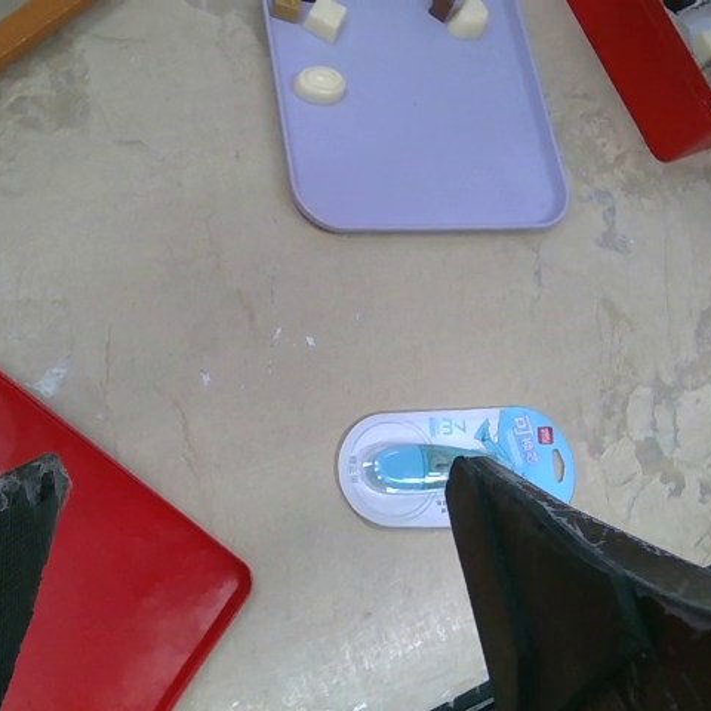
Estimate how much forward motion is left before the fingertips come level with the lavender tray at pixel column 425, row 156. (Unit: m) Number only.
0.344
To grab the lavender tray at pixel column 425, row 156, do I steer left or right?
right
